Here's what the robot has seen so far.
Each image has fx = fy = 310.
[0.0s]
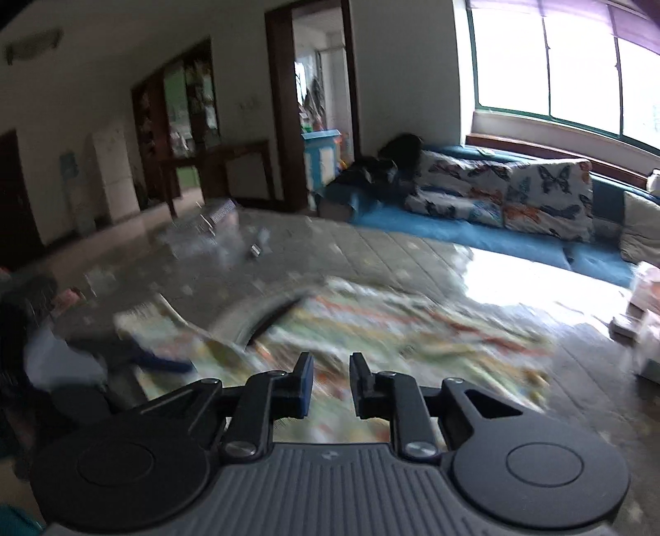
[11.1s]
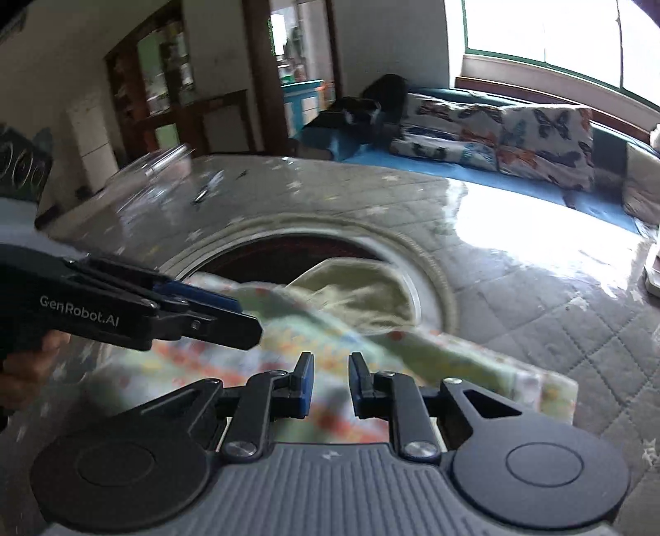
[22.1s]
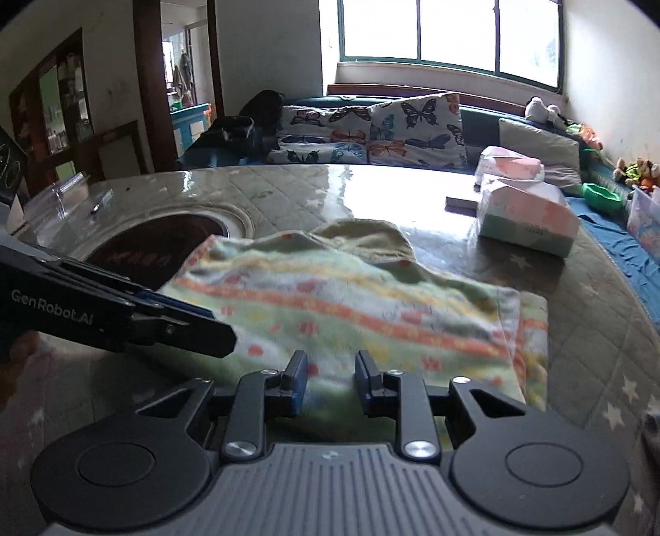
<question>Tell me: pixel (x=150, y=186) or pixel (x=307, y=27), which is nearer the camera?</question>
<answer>Pixel (x=150, y=186)</answer>
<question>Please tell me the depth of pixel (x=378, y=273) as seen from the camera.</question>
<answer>0.24 m</answer>
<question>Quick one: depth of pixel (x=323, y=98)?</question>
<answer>1.72 m</answer>
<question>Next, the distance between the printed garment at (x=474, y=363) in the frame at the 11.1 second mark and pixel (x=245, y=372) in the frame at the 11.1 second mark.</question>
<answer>0.14 m</answer>
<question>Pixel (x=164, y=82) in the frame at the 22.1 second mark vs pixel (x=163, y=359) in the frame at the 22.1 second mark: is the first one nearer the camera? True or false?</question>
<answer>False</answer>
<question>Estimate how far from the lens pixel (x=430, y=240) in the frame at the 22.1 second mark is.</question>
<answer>0.32 m</answer>
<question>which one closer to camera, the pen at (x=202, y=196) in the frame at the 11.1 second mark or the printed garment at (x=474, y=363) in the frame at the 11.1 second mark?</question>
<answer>The printed garment</answer>
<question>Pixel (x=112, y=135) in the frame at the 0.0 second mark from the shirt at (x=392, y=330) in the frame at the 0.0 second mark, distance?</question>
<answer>4.60 m</answer>
